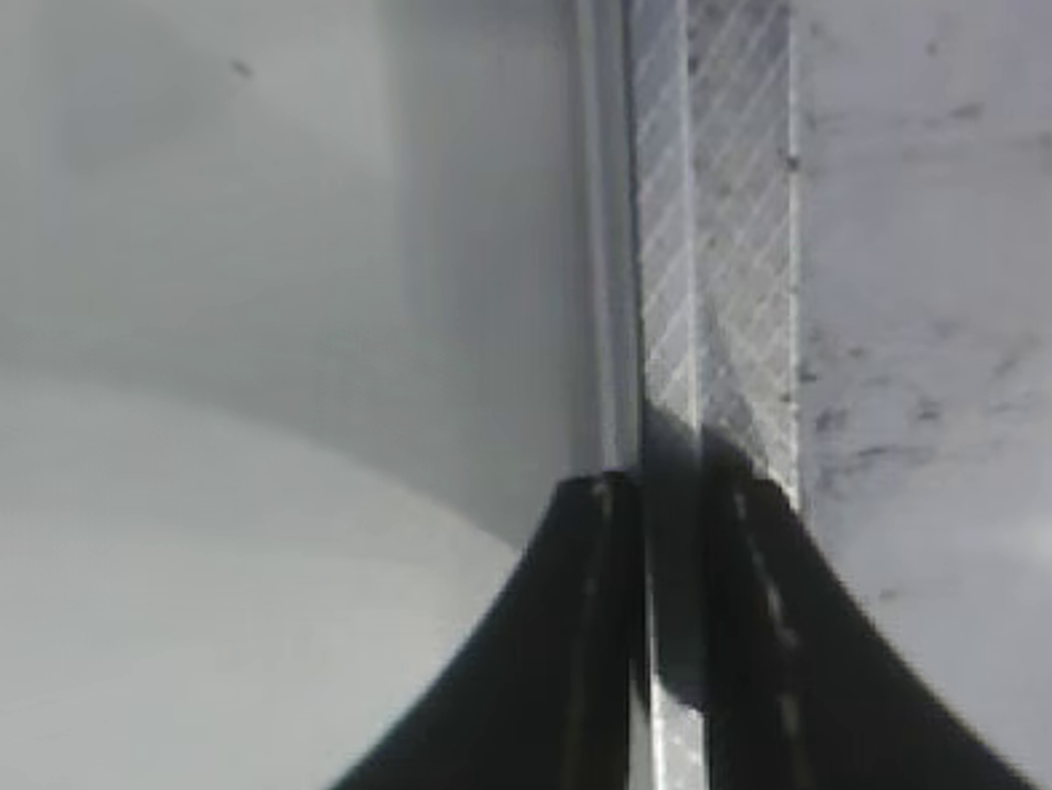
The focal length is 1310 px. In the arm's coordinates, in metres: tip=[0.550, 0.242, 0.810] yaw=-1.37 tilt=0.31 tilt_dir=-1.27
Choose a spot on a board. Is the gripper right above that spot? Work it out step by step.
Board: at (916, 381)
Where the gripper would land: (663, 596)
Gap right in the image ≈ 0.023 m
Gap up in the image ≈ 0.021 m
Image right, in the arm's axes = (cos(yaw), sin(yaw)) = (cos(-1.37), sin(-1.37)) = (0.199, -0.980)
Image up, in the arm's axes = (-sin(yaw), cos(yaw)) = (0.980, 0.199)
Move = gap right × image right + gap up × image up = 0.023 × (0.199, -0.980) + 0.021 × (0.980, 0.199) = (0.025, -0.018) m
New position = tip + move = (0.550, 0.242) + (0.025, -0.018) = (0.575, 0.224) m
Distance to move = √(0.025² + (-0.018)²) = 0.031 m
Lined up (within 0.02 m)? 0.031 ≥ 0.02, so no
